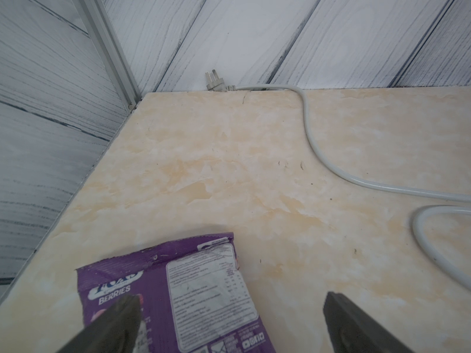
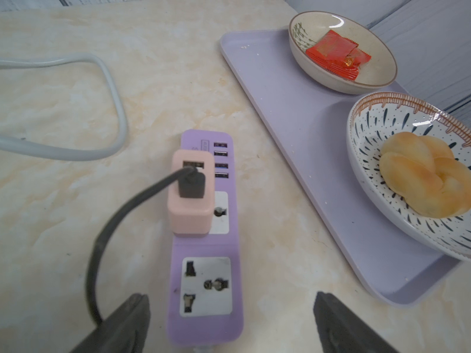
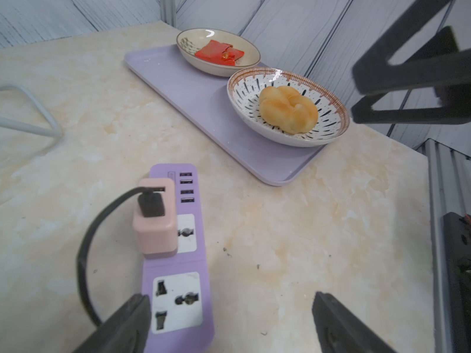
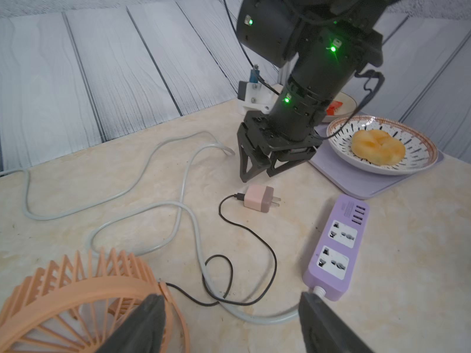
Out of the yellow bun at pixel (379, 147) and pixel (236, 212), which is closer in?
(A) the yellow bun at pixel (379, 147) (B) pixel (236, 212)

B

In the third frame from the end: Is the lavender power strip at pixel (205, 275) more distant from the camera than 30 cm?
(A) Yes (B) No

B

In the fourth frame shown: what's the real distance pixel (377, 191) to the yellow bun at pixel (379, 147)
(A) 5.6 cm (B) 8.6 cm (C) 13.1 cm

B

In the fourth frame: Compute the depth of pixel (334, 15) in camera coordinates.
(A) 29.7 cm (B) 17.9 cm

B

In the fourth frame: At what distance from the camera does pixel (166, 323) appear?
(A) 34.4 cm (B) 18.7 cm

B

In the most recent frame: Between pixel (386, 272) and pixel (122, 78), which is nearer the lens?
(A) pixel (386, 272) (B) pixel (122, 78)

A

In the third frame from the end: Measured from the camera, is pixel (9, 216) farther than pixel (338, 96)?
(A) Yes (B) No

B

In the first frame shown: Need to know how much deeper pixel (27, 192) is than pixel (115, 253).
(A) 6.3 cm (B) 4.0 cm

A

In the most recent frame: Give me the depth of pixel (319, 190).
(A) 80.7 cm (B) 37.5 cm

B

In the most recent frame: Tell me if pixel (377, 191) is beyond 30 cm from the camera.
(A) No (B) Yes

B

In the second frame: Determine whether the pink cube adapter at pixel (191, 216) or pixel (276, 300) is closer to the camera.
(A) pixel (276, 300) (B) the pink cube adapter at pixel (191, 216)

B

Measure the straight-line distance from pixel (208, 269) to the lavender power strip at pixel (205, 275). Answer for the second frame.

0.4 cm

